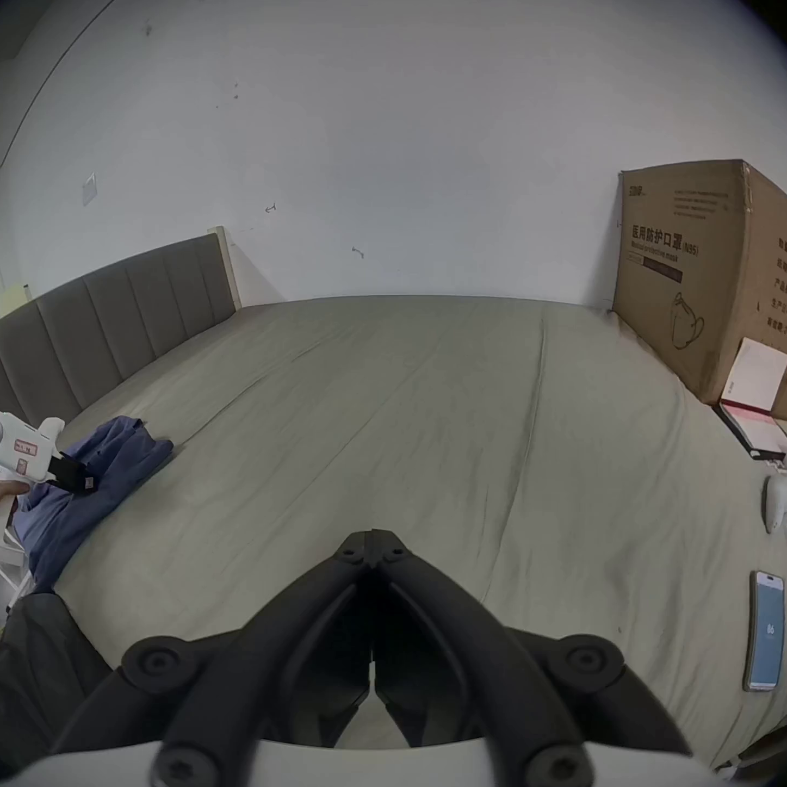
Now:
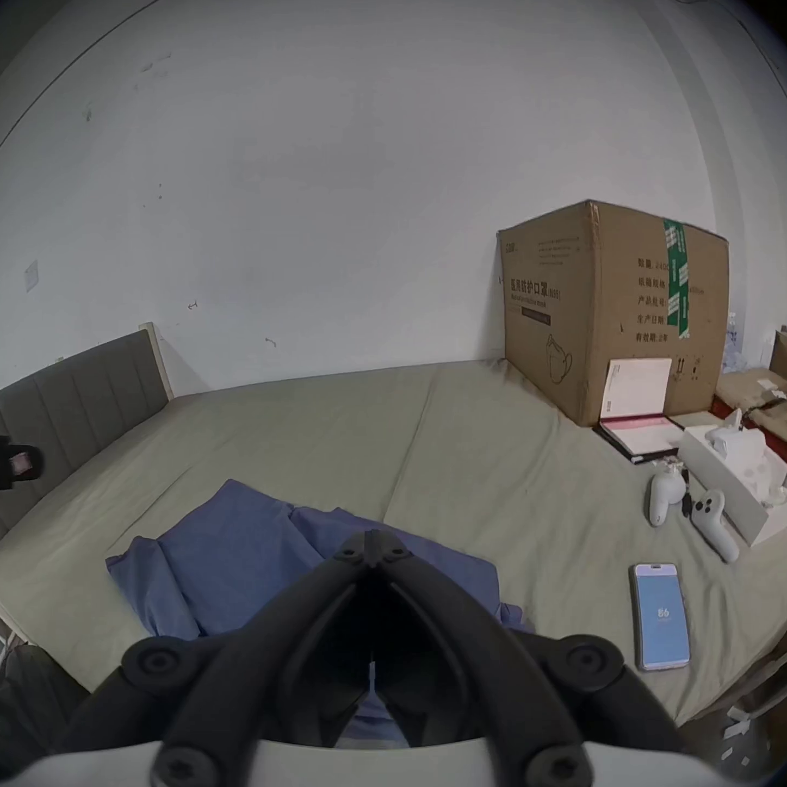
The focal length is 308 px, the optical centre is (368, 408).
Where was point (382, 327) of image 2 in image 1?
[488, 250]
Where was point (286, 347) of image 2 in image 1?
[376, 260]
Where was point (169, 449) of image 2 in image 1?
[240, 361]
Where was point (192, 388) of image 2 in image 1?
[263, 297]
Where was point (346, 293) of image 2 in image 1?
[451, 207]
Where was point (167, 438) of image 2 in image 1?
[236, 349]
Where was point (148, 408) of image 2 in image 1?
[212, 317]
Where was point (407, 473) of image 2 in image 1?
[544, 419]
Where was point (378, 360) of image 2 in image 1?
[479, 286]
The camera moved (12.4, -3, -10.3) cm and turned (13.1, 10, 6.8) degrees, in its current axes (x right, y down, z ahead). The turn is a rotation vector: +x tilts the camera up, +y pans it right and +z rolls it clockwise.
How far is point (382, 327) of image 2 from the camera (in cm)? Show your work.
Same point in image 1: (488, 250)
Lens distortion: too large to triangulate
Depth by eye ≈ 115.0 cm
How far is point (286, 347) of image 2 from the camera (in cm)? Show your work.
Same point in image 1: (376, 260)
Lens distortion: too large to triangulate
Depth by eye ≈ 120.5 cm
